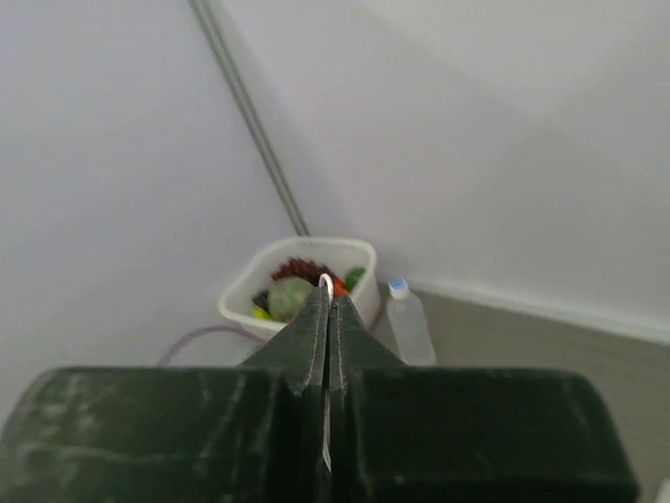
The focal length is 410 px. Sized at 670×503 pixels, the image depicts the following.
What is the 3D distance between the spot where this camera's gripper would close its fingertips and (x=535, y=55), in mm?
576

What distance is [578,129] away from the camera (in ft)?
1.928

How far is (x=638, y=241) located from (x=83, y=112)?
3.134 ft

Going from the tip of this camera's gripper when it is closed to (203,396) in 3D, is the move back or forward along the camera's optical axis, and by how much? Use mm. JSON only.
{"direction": "back", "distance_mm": 116}

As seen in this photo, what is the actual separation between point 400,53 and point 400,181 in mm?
252

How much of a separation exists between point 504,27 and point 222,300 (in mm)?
754

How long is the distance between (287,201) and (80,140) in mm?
494

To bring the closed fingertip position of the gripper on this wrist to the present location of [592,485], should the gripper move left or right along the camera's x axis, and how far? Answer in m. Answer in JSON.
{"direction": "right", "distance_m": 0.021}

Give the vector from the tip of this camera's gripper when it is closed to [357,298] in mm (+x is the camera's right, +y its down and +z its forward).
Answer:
(45, 76, 674)

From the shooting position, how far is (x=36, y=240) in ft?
2.277

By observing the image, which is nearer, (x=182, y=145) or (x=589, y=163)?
(x=589, y=163)

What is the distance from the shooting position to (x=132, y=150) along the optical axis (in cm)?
79.2

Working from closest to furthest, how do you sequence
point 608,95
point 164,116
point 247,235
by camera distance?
1. point 608,95
2. point 164,116
3. point 247,235

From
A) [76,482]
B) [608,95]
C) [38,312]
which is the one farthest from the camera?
[38,312]

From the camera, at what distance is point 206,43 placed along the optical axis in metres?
0.876

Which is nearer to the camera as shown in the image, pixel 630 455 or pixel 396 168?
pixel 630 455

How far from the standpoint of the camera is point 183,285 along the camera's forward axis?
0.912 m

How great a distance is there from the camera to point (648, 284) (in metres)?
0.667

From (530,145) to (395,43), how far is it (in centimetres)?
27.4

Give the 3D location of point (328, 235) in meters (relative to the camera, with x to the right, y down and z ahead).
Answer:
(-0.023, -0.043, 1.118)

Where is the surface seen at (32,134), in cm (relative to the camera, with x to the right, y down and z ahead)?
(-50.3, -19.3, 67.2)

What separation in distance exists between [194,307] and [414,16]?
734mm

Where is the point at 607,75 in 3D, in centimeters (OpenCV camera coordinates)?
(35.4, -22.8, 52.9)

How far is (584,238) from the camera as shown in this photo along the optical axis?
0.684 metres

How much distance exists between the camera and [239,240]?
1.008 meters

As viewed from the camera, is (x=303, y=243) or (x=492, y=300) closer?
(x=492, y=300)

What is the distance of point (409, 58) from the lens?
2.202 feet
